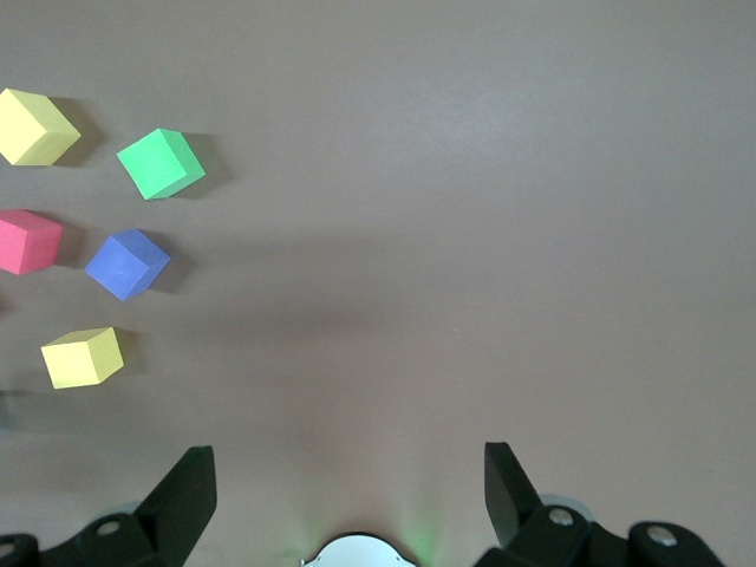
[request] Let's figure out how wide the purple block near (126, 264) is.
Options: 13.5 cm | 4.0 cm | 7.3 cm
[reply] 7.3 cm
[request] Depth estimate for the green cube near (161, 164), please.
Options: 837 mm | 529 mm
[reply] 529 mm
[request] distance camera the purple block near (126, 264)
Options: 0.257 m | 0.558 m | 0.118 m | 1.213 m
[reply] 0.558 m
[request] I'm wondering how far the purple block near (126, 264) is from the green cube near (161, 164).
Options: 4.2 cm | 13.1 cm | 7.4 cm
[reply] 13.1 cm
